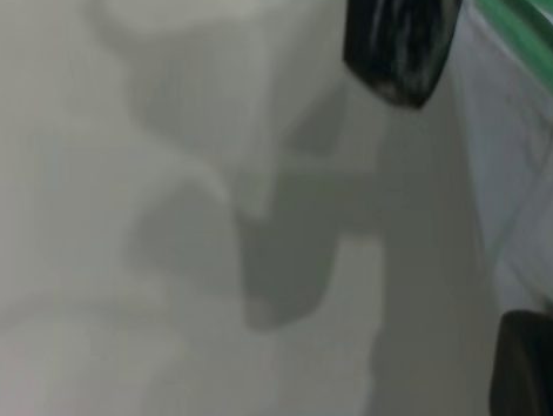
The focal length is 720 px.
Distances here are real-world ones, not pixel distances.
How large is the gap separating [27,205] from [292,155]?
0.259ft

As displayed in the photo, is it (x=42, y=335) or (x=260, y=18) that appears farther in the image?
(x=260, y=18)

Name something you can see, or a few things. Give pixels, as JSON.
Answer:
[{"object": "zipper", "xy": [541, 9]}]

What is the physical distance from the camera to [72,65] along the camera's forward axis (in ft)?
0.773

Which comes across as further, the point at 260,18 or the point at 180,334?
the point at 260,18

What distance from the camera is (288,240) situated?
0.206 meters

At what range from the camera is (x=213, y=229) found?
0.205m

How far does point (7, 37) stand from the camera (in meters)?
0.240

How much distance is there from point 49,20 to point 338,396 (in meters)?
0.159

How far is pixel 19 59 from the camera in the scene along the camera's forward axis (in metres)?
0.235

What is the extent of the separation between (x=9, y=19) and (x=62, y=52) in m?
0.024

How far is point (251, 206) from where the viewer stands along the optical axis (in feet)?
0.690

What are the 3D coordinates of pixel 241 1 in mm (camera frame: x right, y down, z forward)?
(-13, -76, 265)

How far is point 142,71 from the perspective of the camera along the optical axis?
0.780 ft

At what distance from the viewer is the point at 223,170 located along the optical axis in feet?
0.710

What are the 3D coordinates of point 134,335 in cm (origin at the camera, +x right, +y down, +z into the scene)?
(-3.6, 3.3, 18.6)

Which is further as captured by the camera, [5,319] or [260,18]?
[260,18]
